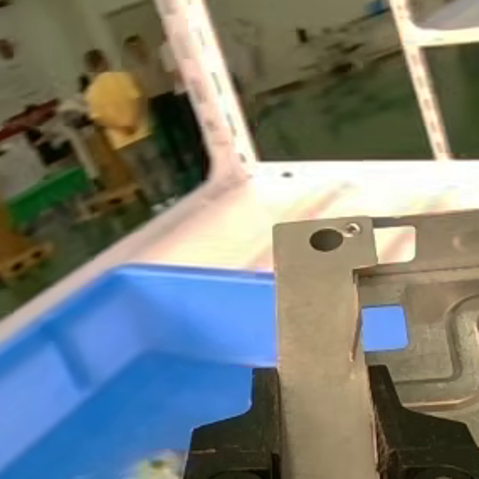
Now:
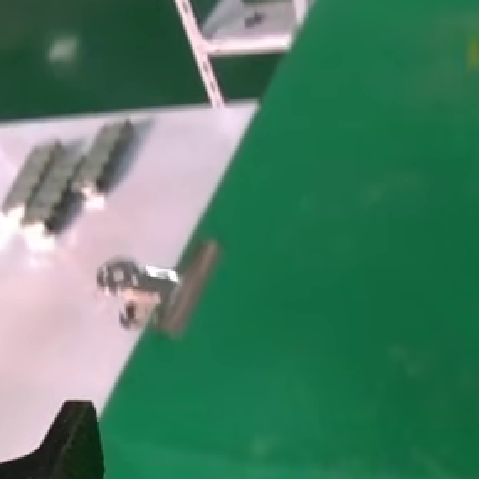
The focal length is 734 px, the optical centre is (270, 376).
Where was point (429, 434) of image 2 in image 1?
out of view
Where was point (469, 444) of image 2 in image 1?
out of view
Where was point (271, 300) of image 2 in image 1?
out of view
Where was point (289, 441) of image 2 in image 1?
out of view
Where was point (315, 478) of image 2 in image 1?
out of view
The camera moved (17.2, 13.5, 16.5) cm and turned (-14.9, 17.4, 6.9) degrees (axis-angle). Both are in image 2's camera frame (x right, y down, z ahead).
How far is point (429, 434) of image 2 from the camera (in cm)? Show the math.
In image 1: out of view, so can't triangulate
Depth ≈ 31.5 cm
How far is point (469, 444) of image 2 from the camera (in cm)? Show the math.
In image 1: out of view, so can't triangulate
Depth ≈ 30.8 cm
